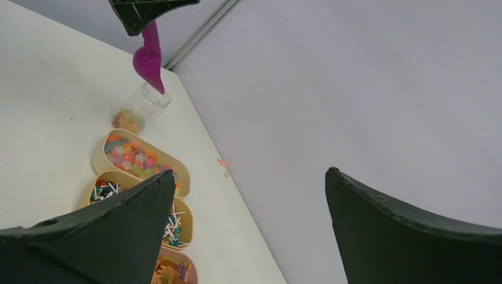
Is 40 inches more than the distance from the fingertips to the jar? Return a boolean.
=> true
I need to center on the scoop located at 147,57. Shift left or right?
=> left
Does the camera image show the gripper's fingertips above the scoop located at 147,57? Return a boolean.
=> false
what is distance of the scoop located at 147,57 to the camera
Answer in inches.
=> 16.0 inches
